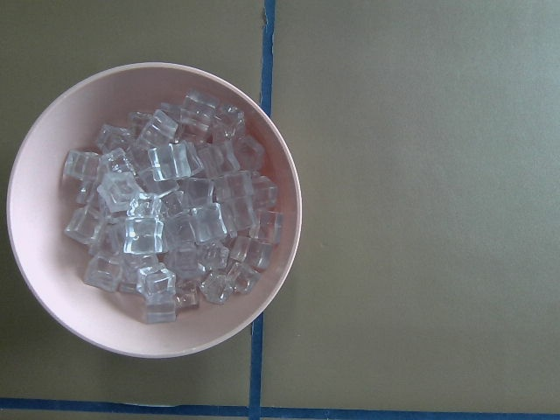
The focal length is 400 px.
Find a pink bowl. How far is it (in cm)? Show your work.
Pixel: (103, 318)
Edge pixels: (7, 210), (301, 210)
Span in the image = 301 - 7 = 294 px
True span ≈ 20.1 cm
Distance = focal length × true span / span in the image = 400 × 20.1 / 294 = 27.3 cm
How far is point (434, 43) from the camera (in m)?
0.371
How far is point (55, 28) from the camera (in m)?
0.370
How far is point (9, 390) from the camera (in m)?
0.374
